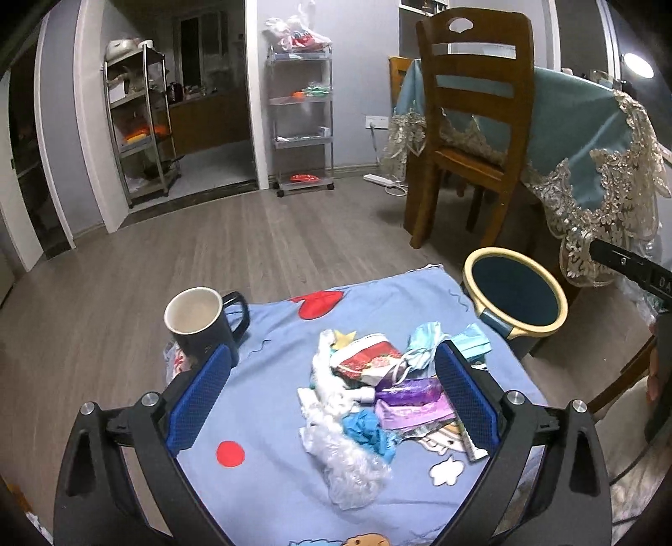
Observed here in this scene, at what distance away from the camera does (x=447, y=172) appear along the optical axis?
1.64 metres

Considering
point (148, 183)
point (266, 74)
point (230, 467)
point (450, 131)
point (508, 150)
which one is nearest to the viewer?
point (230, 467)

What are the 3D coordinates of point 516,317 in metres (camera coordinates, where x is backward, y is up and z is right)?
(-0.559, -0.113, 0.489)

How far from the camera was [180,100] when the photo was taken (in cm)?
225.8

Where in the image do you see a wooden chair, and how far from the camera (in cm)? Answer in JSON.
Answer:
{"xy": [471, 126], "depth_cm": 59.4}

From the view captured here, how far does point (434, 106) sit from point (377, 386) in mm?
832

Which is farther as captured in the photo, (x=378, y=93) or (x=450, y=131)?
(x=378, y=93)

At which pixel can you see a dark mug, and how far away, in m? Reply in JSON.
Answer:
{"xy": [202, 332], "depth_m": 0.269}

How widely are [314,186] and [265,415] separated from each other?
4.630 ft

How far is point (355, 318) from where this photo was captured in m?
0.43

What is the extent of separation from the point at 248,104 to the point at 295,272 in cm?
106.6

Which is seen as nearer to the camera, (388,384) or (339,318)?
(388,384)

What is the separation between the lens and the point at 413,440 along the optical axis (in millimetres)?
264

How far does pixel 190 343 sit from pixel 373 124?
1.70m

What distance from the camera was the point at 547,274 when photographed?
0.46m

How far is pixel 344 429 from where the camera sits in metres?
0.26

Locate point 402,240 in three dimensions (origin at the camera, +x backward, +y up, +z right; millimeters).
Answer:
(-1046, 142, 291)

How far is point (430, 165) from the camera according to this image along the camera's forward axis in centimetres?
80.9

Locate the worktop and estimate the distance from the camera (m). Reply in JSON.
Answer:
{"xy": [269, 420], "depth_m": 0.286}

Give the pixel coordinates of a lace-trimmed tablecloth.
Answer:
(597,147)

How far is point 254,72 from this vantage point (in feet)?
3.48
